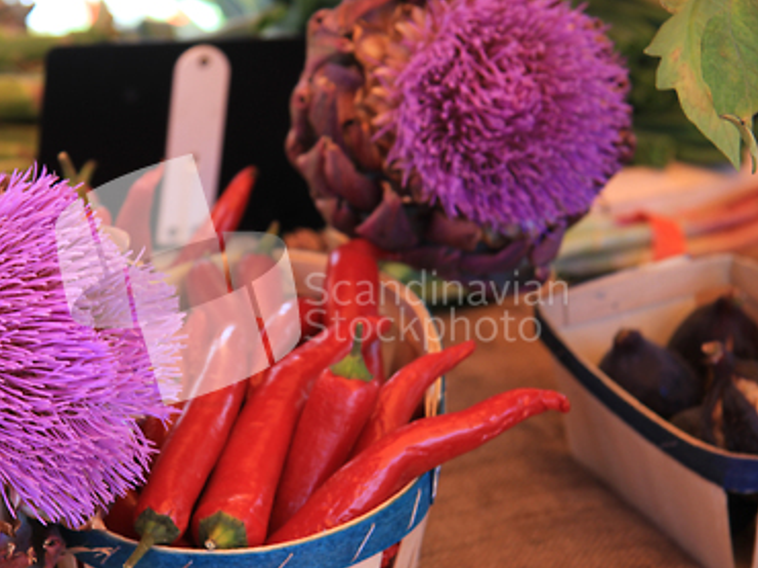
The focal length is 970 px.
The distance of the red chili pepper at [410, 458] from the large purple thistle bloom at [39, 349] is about twelve centimetres.
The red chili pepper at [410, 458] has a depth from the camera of thirty-two centimetres.
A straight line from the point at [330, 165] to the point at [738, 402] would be nineteen centimetres long.
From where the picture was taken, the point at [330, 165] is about forty-two centimetres away.
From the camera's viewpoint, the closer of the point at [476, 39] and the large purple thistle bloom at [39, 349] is the large purple thistle bloom at [39, 349].
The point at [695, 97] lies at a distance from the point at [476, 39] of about fourteen centimetres.
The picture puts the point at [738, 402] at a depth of thirty-seven centimetres.
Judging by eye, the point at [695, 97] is twenty-eight centimetres from the camera.
